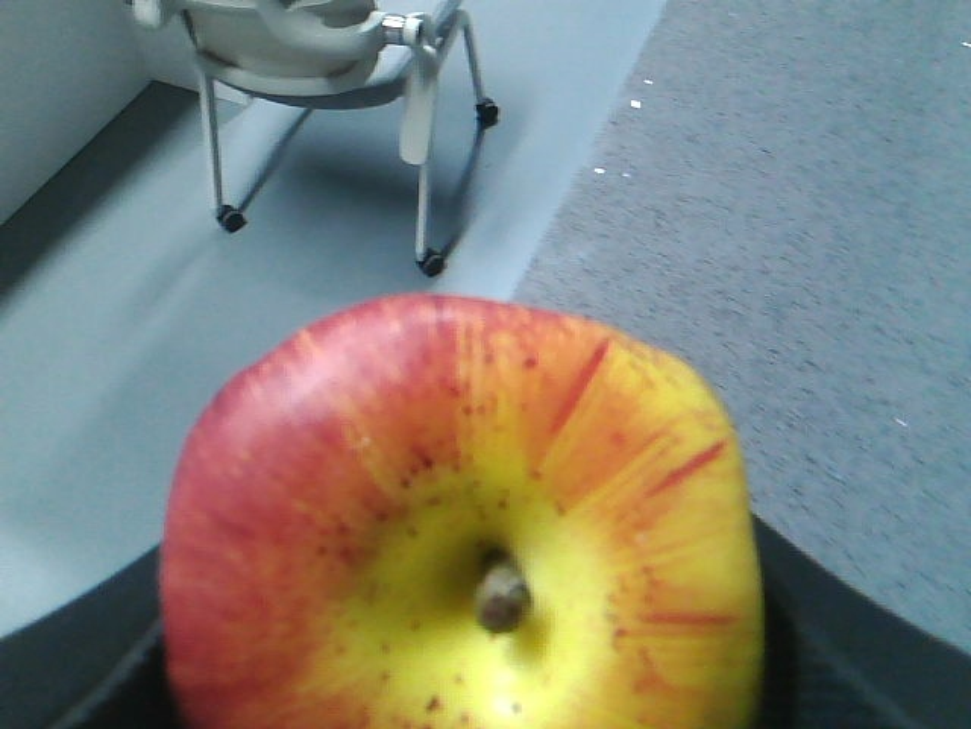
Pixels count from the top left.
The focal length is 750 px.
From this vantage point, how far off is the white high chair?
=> ~124.6 cm
